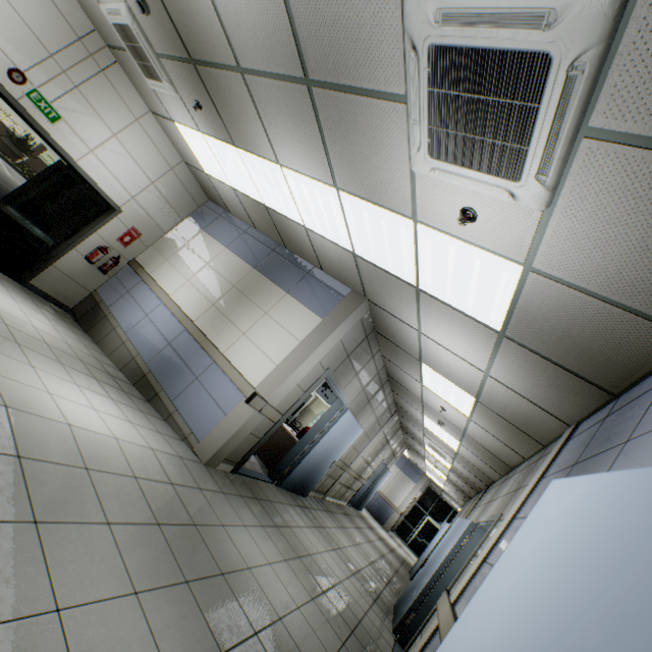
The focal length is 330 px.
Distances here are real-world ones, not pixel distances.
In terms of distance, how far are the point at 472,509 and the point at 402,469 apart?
924 centimetres

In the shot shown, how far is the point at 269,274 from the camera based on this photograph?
591cm

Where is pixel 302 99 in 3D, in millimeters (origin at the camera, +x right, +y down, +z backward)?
(-207, -1964, -2824)

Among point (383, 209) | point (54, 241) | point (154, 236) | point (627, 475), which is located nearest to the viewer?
point (627, 475)

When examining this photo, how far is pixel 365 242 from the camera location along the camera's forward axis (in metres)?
3.85

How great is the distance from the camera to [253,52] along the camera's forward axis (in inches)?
112

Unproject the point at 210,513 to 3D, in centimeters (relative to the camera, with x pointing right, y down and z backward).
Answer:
(-121, 197, -342)

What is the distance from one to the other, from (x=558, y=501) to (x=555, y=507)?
3cm

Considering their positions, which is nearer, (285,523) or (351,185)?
(351,185)

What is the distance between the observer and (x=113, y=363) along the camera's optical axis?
5754 mm

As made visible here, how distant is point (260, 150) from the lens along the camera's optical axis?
13.3ft

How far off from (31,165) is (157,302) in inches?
1318

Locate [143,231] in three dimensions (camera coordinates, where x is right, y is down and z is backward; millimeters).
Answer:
(-3977, -2049, -7090)

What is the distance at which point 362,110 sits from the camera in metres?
2.44

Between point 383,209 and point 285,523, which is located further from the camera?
point 285,523

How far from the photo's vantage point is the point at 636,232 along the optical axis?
5.61 ft

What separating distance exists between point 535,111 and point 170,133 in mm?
6583

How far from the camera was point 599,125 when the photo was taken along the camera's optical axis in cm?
150

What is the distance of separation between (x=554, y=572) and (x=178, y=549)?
8.60 ft

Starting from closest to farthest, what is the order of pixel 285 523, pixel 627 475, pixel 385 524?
pixel 627 475 < pixel 285 523 < pixel 385 524

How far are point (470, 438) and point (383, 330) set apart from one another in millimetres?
3022

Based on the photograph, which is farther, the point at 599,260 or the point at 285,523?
the point at 285,523

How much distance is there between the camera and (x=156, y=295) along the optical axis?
6.43 m
